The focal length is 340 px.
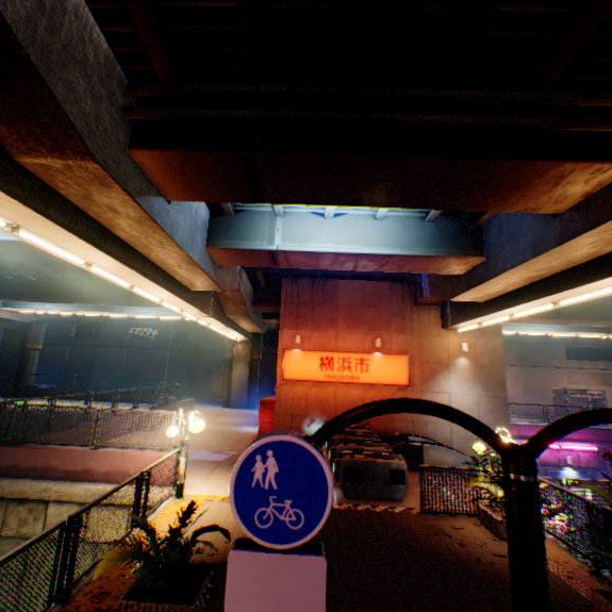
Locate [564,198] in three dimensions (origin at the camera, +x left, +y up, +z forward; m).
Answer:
(-5.84, 2.45, 7.83)

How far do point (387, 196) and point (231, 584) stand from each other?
305 inches

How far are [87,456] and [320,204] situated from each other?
10.1 meters

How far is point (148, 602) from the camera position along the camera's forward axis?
4.61m

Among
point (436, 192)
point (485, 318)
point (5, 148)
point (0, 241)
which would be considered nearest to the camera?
point (5, 148)

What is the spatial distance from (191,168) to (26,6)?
3.35m

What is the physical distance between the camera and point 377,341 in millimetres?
18501

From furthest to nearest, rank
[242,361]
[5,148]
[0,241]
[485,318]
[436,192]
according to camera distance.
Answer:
1. [242,361]
2. [485,318]
3. [0,241]
4. [436,192]
5. [5,148]

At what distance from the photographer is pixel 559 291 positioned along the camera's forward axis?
10335 millimetres

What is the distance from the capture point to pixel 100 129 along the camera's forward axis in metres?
5.56

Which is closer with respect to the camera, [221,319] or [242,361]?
[221,319]

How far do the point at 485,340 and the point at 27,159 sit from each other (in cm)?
2028

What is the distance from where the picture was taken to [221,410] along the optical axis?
29.2 m

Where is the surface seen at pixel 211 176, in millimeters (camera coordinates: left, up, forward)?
(2095, 2863, 7349)

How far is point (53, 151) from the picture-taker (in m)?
5.37

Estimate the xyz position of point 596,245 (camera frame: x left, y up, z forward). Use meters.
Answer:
(-6.90, 1.46, 8.29)

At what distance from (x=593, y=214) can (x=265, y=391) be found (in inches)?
1533

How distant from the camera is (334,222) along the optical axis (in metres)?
12.0

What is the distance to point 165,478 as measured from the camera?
10.1m

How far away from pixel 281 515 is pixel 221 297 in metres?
18.2

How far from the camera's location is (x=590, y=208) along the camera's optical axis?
7.49 meters

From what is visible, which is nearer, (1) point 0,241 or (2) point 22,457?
(2) point 22,457

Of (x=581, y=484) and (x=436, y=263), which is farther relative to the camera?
(x=436, y=263)
